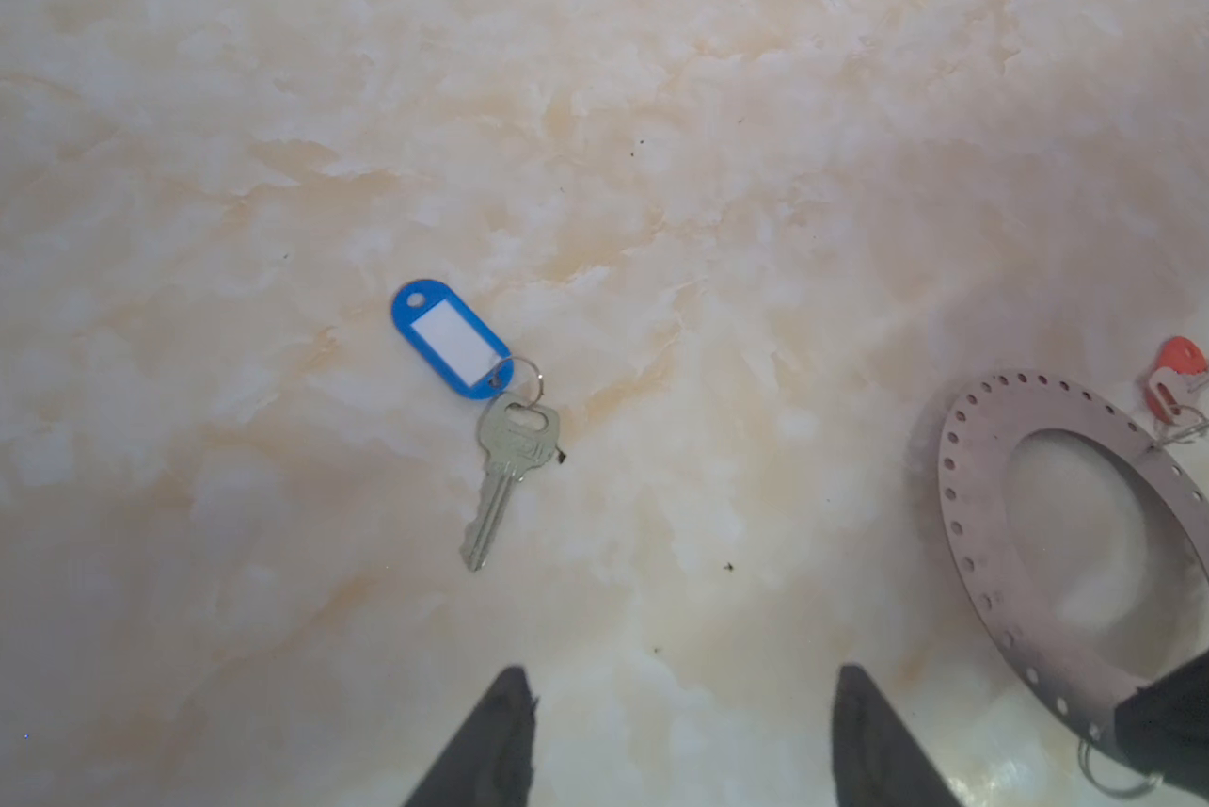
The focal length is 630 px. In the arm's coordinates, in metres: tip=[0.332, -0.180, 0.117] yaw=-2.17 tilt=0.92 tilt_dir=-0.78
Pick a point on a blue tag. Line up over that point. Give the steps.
Blue tag: pixel (460, 347)
Going straight down, the gripper lands at: (586, 679)
Error right in the image: about -0.049 m
Error up in the image: about 0.095 m
Image right, in the arm's axes = (cos(yaw), sin(yaw)) = (cos(-2.17), sin(-2.17)) = (-0.564, -0.826)
Image up, in the arm's axes = (-sin(yaw), cos(yaw)) = (0.826, -0.564)
Move = error right * image right + error up * image up = -0.049 * (-0.564, -0.826) + 0.095 * (0.826, -0.564) = (0.106, -0.013) m
Goal = tip + move = (0.332, -0.180) + (0.106, -0.013) = (0.438, -0.193) m
Distance to move = sqrt(0.106^2 + (-0.013)^2) = 0.107 m
Lined up to begin with (within 0.02 m)? 0.107 >= 0.02, so no
